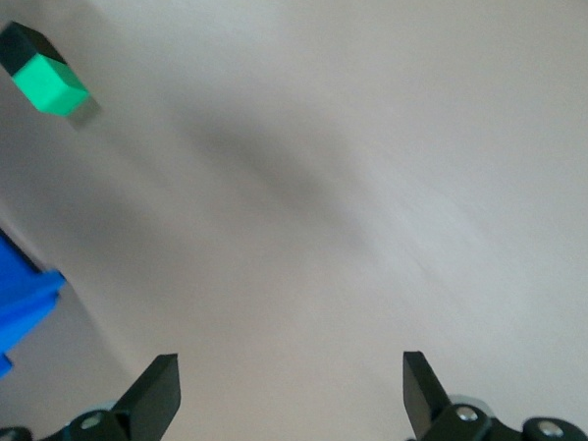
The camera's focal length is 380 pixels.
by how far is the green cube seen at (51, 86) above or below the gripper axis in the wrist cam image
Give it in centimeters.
Up 15.7 centimeters.

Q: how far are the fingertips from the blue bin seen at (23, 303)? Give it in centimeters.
30.6 centimeters.

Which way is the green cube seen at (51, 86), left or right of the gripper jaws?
Left.

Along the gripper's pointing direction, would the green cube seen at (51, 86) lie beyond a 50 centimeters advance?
No.

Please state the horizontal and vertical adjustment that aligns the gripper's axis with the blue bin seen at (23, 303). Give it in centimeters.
Left 25.0 centimeters, down 3.4 centimeters.

